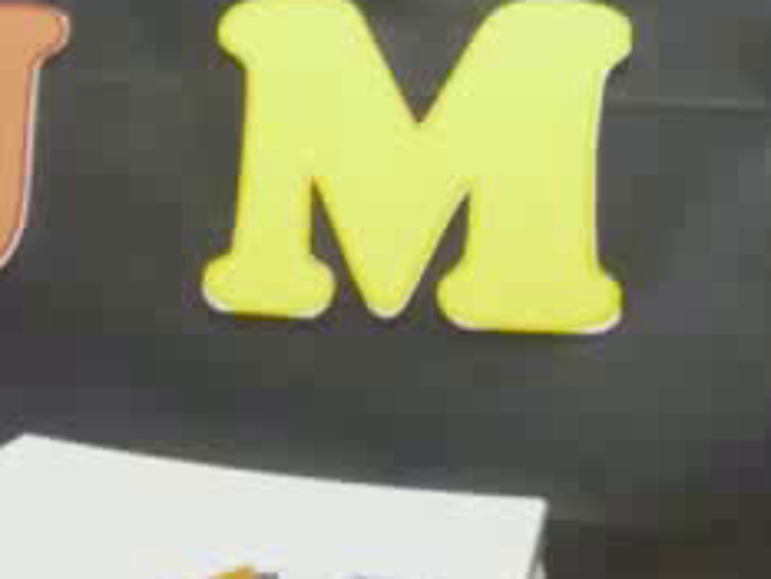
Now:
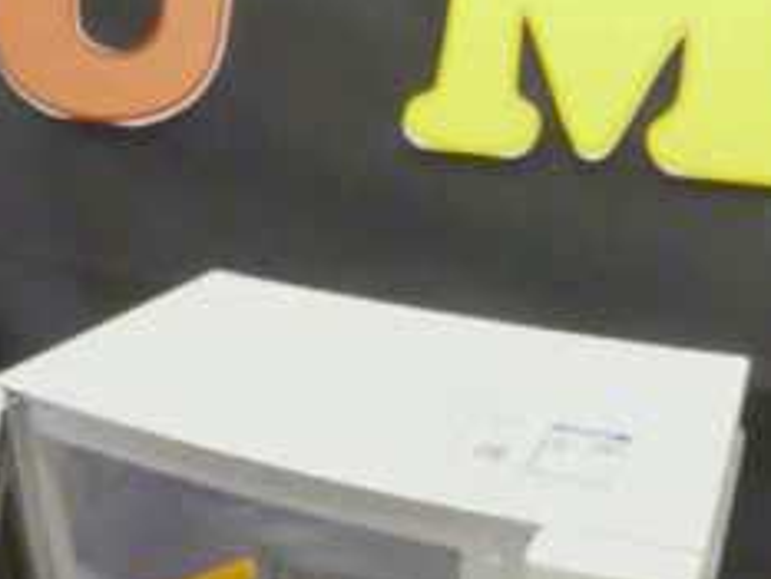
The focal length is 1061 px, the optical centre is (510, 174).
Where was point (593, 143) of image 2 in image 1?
[386, 300]
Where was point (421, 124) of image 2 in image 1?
[220, 287]
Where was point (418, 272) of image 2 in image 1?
[220, 433]
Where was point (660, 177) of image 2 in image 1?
[451, 329]
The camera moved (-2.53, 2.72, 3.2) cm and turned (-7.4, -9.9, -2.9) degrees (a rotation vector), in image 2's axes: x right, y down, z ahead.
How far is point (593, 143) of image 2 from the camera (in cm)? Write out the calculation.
Match in image 1: (386, 300)
Lens distortion: too large to triangulate
Depth ~ 87.1 cm
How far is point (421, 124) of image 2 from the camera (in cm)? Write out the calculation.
Match in image 1: (220, 287)
Lens distortion: too large to triangulate
Depth ~ 91.0 cm
